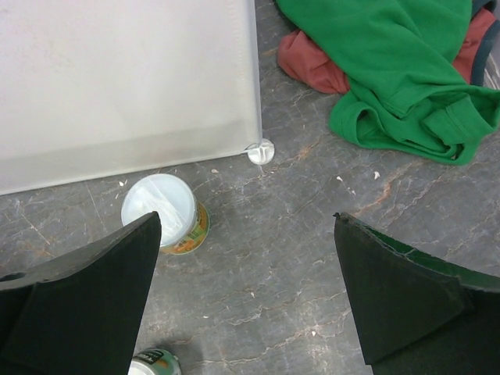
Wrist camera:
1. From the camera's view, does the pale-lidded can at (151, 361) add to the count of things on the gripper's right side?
no
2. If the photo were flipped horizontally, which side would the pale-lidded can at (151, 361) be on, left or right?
right
